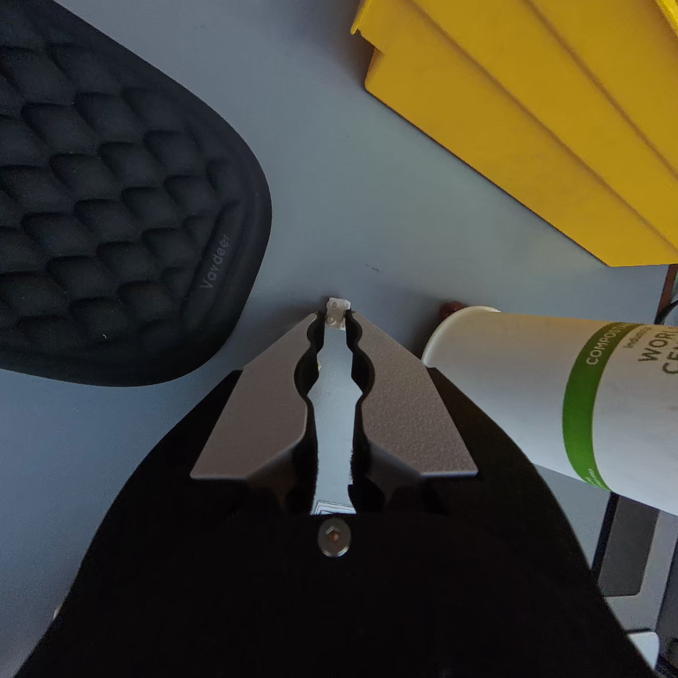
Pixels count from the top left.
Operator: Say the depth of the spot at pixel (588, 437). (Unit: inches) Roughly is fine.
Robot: 4
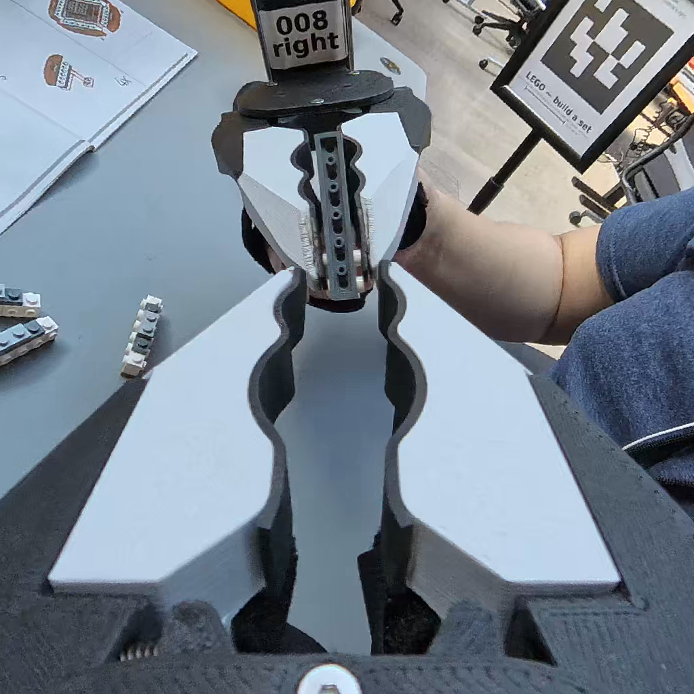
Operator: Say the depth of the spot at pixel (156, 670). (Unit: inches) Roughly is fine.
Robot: 2
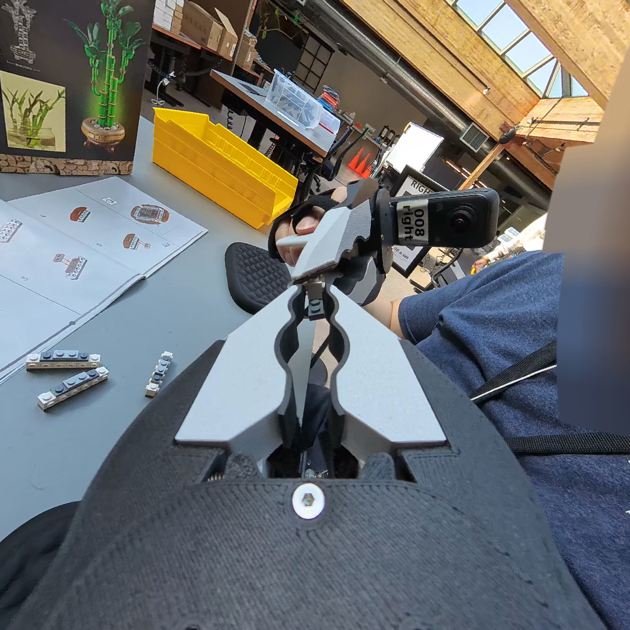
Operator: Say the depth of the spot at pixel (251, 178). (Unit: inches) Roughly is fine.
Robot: 22
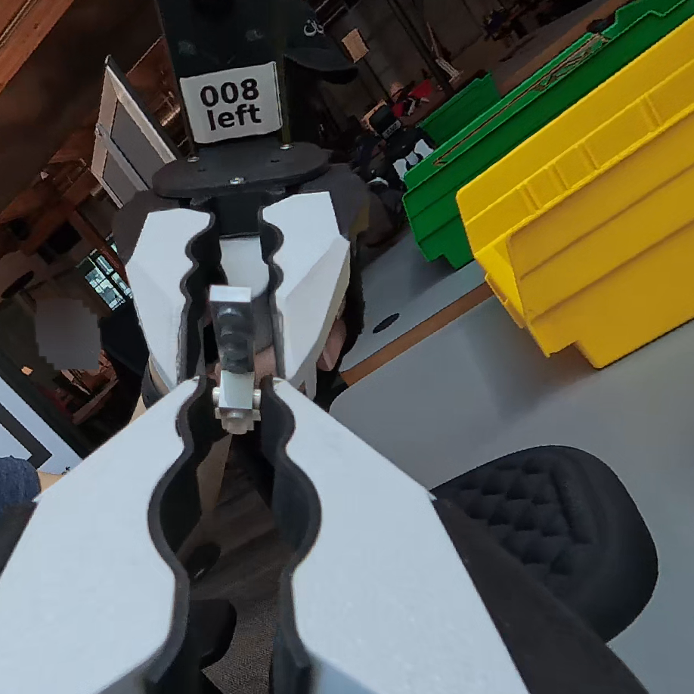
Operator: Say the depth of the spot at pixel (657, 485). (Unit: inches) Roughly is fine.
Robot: 11
